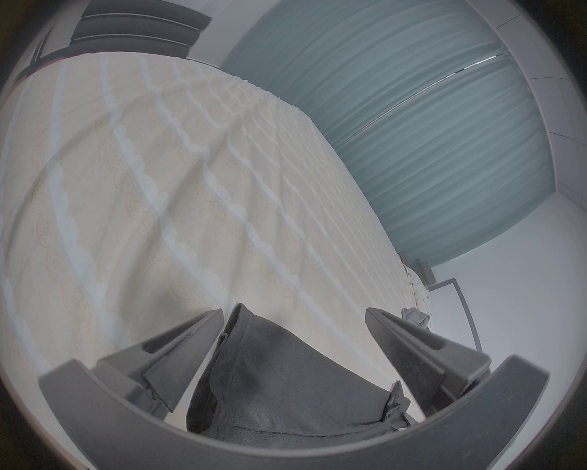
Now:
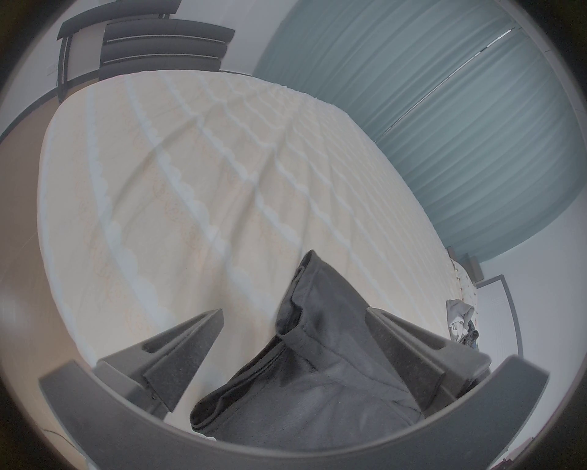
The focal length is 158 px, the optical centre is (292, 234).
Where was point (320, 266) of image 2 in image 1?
[254, 325]
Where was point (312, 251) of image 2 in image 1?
[243, 307]
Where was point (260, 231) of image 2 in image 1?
[167, 285]
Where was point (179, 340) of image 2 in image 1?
on the gripper
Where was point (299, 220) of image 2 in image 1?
[227, 258]
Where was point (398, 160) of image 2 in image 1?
[356, 169]
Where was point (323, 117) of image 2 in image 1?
[283, 118]
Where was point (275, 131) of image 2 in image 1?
[214, 130]
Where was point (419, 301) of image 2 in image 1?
hidden
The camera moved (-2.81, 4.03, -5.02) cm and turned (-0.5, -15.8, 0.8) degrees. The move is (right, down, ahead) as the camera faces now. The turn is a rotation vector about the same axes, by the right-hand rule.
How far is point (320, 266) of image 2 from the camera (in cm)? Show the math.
Match in image 1: (254, 325)
Lens distortion: too large to triangulate
Estimated depth: about 17.6 cm
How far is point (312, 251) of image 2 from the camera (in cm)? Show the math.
Match in image 1: (243, 307)
Lens distortion: small
With the camera's turn undone = (243, 307) rotated by (0.5, 15.8, -0.8) degrees = (289, 303)
Disparity in y = 303 - 251 = 52 px
Pixels from centre = 303 - 234 = 69 px
Depth = (focal length * move down - pixels from centre * move ahead) / disparity = (158 * 4.03 - 69 * (-5.02)) / 52 = (636.74 - (-346.38)) / 52 = 983.12 / 52 = 18.9 cm
